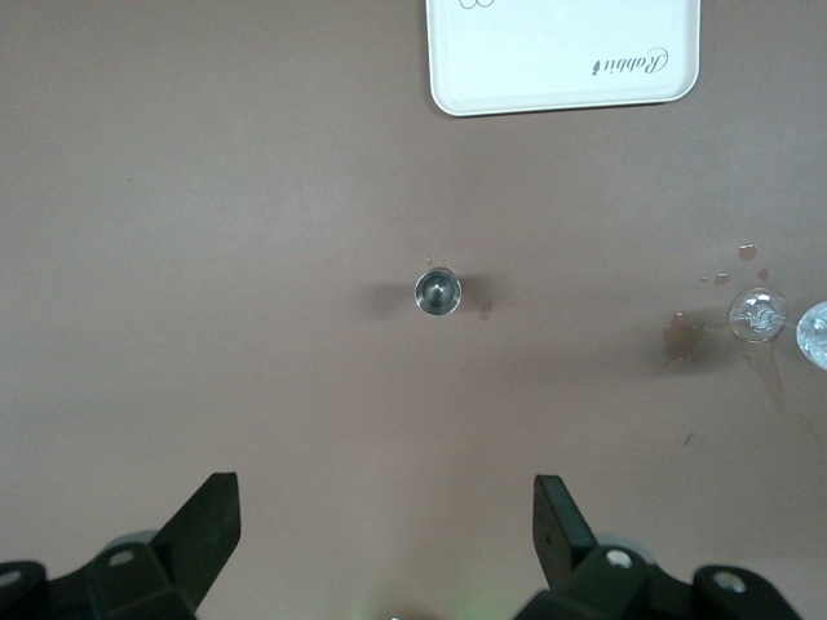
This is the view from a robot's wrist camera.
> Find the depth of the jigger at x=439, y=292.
613 millimetres
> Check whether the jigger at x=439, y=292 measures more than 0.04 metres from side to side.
yes
